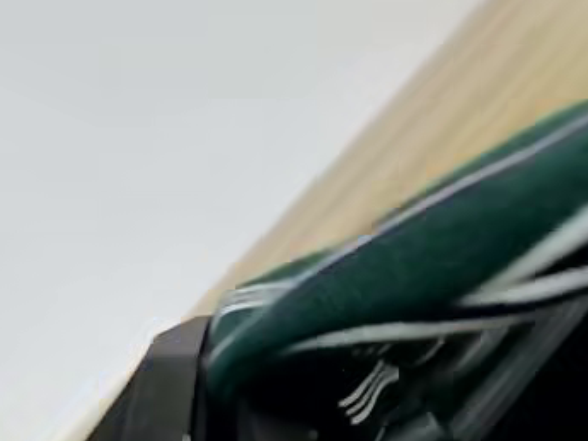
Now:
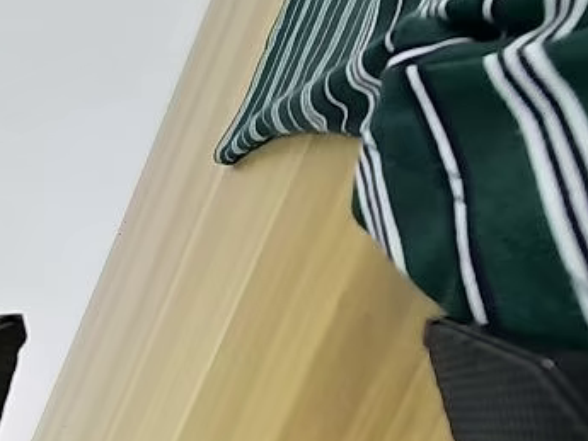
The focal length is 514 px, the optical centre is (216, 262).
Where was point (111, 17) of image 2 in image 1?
[236, 149]
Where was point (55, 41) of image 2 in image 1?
[183, 151]
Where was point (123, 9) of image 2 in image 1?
[249, 146]
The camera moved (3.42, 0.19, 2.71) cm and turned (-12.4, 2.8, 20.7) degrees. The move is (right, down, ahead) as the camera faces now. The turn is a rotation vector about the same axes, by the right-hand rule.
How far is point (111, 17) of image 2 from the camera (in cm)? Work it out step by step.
Match in image 1: (236, 149)
Lens distortion: small
Without the rotation = (236, 149) rotated by (12.4, -2.8, -20.7) degrees = (146, 32)
Parallax in x = 146 - 111 = 35 px
Pixels from centre = 146 - 216 = -70 px
Depth = (focal length · move right - pixels from centre · move ahead) / parallax = (514 · 3.42 - (-70) · 2.71) / 35 = (1757.88 - (-189.7)) / 35 = 1947.58 / 35 = 55.6 cm
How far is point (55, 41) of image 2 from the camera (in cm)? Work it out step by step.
Match in image 1: (183, 151)
Lens distortion: small
Without the rotation = (183, 151) rotated by (12.4, -2.8, -20.7) degrees = (94, 54)
Parallax in x = 94 - 55 = 39 px
Pixels from centre = 94 - 216 = -122 px
Depth = (focal length · move right - pixels from centre · move ahead) / parallax = (514 · 3.42 - (-122) · 2.71) / 39 = (1757.88 - (-330.62)) / 39 = 2088.5 / 39 = 53.6 cm
